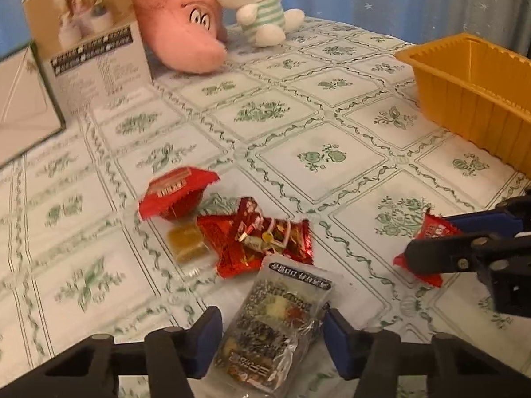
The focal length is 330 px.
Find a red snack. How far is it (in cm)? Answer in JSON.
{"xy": [175, 194], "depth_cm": 19.3}
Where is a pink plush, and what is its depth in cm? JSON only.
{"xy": [177, 9], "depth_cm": 36.4}
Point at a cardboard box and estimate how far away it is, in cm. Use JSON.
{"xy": [81, 19], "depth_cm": 28.7}
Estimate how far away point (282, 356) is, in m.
0.141
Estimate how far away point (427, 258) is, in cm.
16.0
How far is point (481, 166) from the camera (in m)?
0.251
